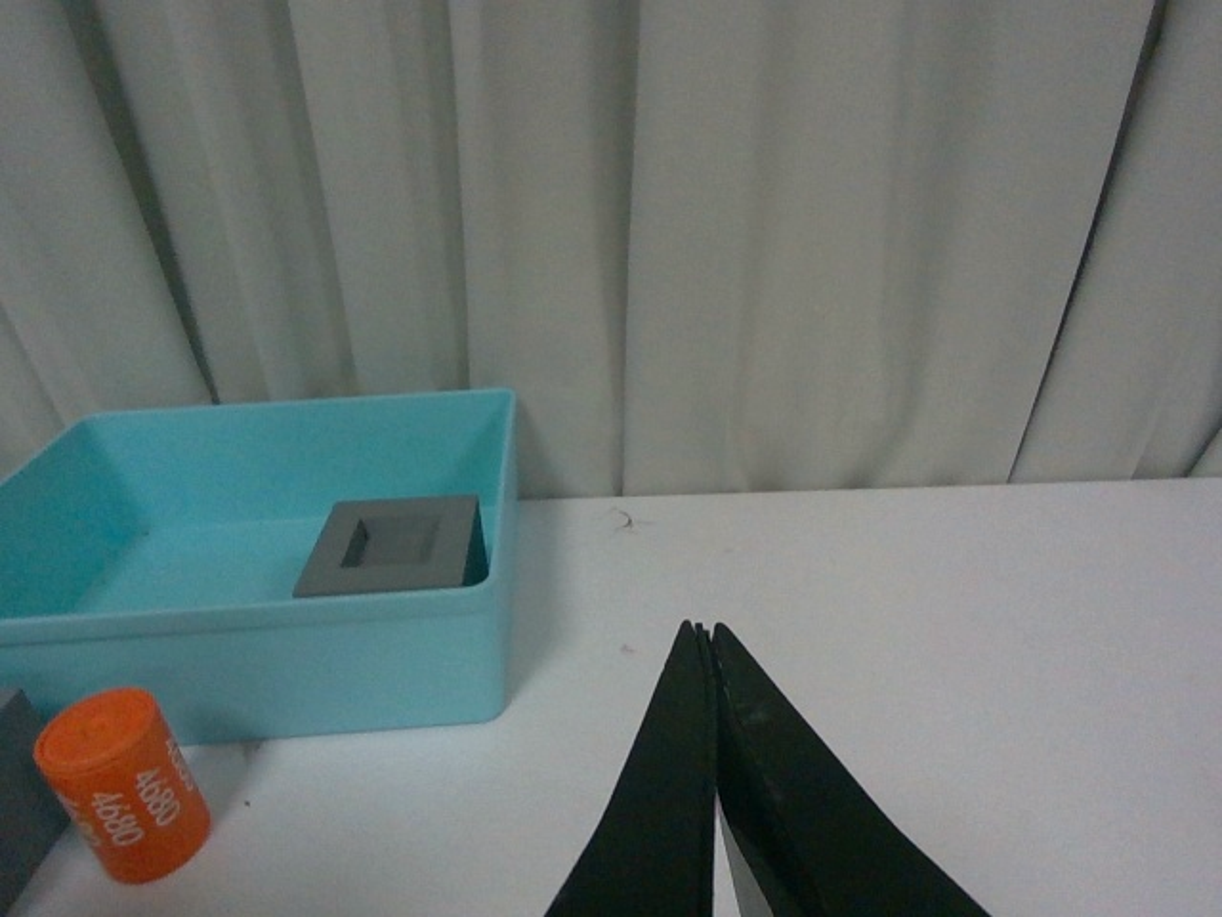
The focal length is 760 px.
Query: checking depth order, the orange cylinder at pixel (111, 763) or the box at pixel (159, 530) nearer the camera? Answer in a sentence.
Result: Out of the orange cylinder at pixel (111, 763) and the box at pixel (159, 530), closest to the camera is the orange cylinder.
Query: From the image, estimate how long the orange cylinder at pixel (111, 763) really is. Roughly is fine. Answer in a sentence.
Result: Along its longest axis, the orange cylinder at pixel (111, 763) measures 9cm.
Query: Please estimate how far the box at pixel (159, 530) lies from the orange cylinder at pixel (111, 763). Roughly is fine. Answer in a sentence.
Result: As the crow flies, the box at pixel (159, 530) to the orange cylinder at pixel (111, 763) is 32cm.
